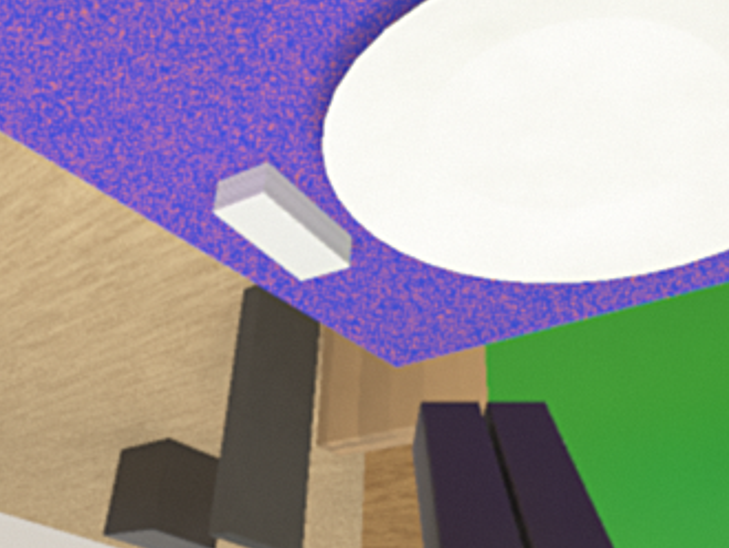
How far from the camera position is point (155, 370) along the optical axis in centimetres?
255.4

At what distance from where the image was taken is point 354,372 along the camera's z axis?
204.2cm

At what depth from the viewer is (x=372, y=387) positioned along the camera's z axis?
198.2cm

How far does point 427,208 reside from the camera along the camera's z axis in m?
0.452

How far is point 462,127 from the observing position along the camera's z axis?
402mm

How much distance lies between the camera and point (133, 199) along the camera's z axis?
474mm

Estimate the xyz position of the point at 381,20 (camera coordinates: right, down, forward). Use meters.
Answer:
(0.007, -0.113, 0.347)

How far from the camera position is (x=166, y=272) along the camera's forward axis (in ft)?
6.556

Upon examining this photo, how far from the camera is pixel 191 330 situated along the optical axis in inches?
89.86

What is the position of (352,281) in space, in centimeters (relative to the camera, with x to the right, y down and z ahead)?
(-1.0, 0.5, 54.9)
